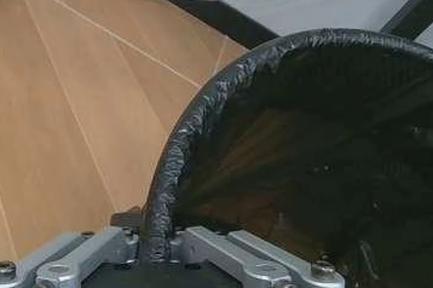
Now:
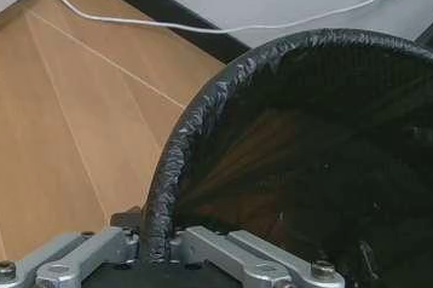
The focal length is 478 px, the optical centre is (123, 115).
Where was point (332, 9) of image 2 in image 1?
out of view
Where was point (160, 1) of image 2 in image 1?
out of view
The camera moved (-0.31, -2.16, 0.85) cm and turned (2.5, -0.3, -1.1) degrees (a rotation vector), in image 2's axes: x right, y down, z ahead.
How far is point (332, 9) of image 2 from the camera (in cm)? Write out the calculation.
Same point in image 1: out of view, so can't triangulate
Estimated depth ≈ 90.4 cm
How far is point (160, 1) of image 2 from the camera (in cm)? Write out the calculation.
Same point in image 1: out of view, so can't triangulate
Estimated depth ≈ 100.6 cm
